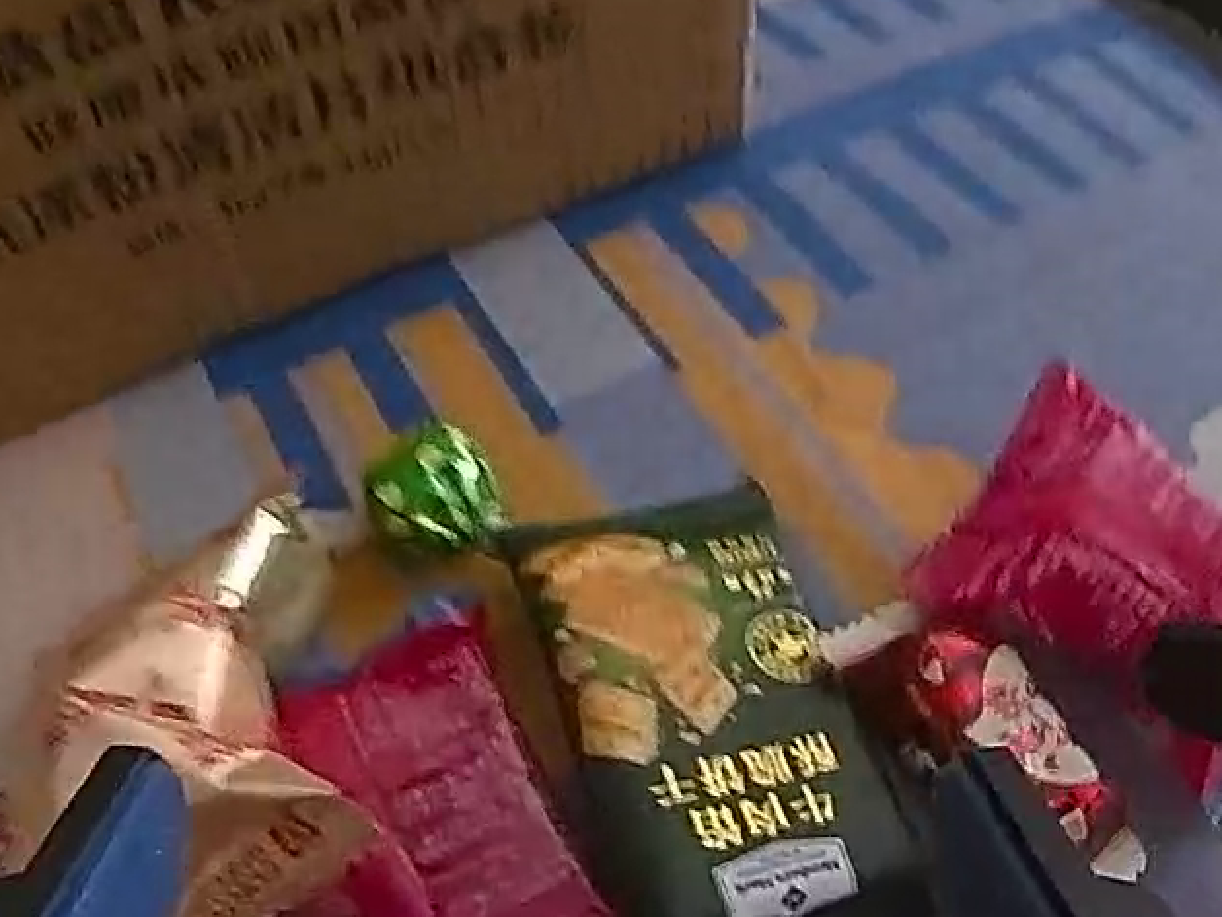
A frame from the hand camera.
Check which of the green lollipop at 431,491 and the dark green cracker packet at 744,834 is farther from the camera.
The green lollipop
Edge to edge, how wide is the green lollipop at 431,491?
Approximately 2.3 centimeters
